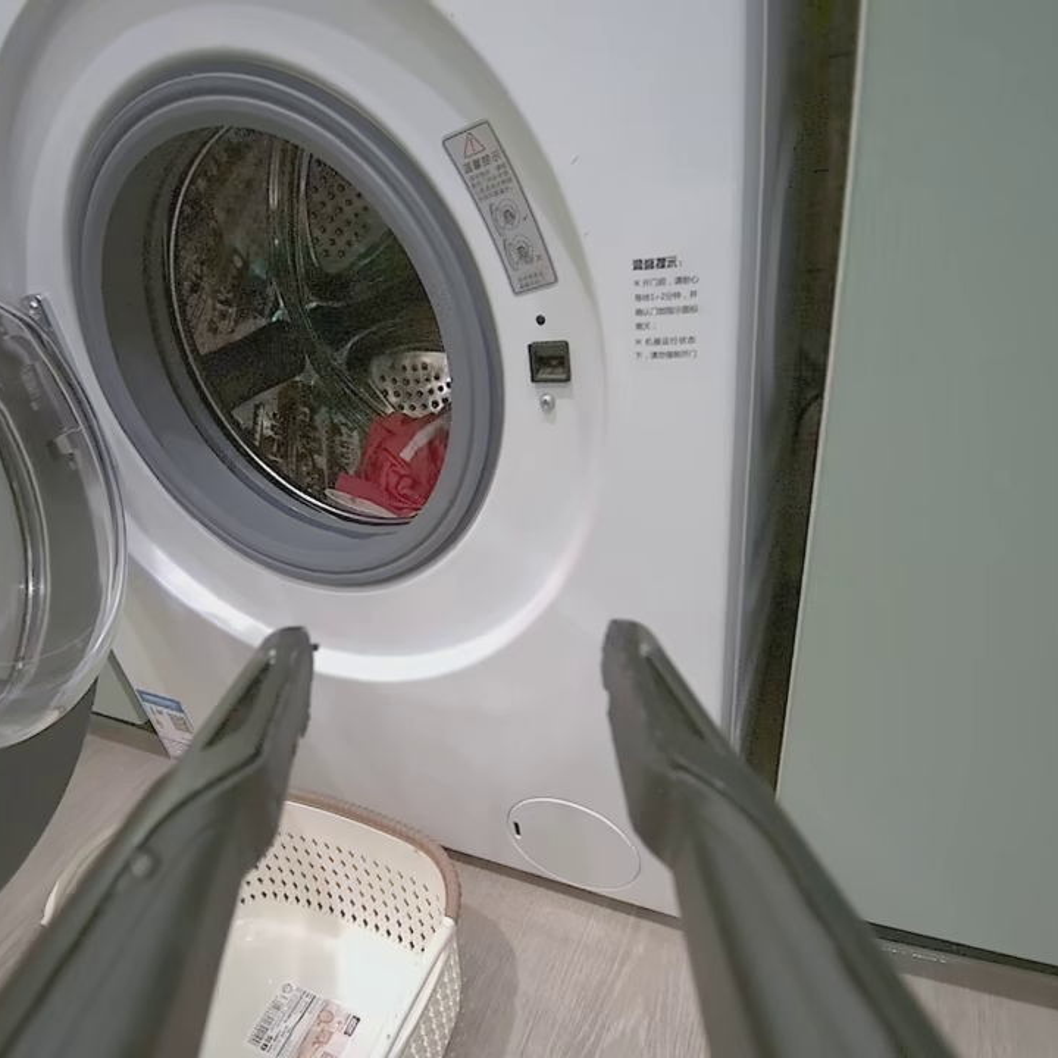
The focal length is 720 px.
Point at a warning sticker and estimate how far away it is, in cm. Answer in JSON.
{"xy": [475, 149], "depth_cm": 34.2}
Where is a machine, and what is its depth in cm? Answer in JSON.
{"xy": [318, 254], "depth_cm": 74.7}
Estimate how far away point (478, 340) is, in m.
0.395
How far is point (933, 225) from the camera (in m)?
0.279
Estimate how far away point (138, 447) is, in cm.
56.6
